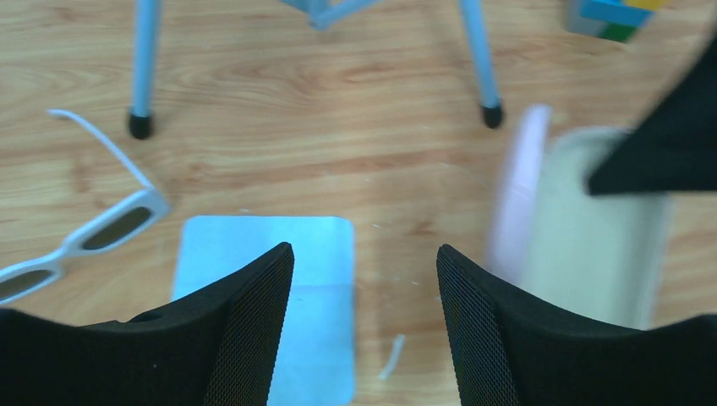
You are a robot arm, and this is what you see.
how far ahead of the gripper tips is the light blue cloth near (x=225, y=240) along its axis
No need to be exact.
0.08 meters
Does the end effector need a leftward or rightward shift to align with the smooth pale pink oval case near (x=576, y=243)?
right
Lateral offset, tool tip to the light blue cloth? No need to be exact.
left: 0.11 meters
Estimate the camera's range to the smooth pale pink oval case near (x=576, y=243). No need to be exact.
0.20 meters
